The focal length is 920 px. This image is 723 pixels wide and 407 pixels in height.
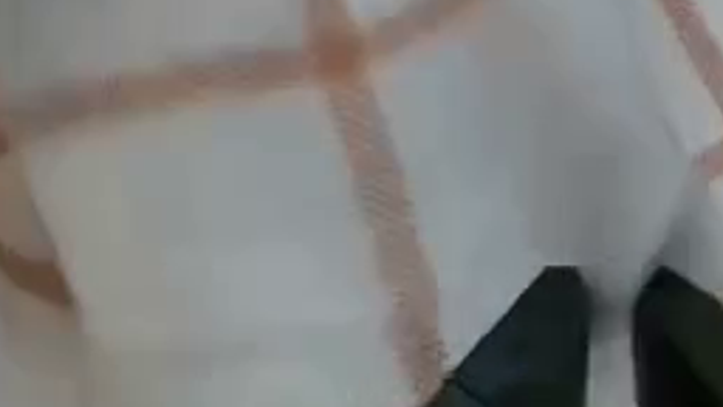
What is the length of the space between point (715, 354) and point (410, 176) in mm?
100

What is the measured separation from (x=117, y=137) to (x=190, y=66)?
19 millimetres

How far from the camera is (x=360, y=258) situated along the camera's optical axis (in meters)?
0.177

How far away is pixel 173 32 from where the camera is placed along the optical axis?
0.174 metres

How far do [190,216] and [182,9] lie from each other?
0.125 feet

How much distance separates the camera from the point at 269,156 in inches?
6.93

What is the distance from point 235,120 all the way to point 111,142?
0.075ft

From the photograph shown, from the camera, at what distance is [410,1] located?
0.170 meters

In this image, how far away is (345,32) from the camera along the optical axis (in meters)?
0.171

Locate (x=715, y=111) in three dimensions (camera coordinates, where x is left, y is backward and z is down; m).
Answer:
(-0.075, -0.183, -0.019)

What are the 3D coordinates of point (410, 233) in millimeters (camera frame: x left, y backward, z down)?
(-10, -174, 5)

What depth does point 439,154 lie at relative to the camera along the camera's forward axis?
0.562 ft

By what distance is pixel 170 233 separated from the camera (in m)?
0.180

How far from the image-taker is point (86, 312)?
0.185 meters

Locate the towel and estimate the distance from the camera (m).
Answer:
[470,24], 0.168 m
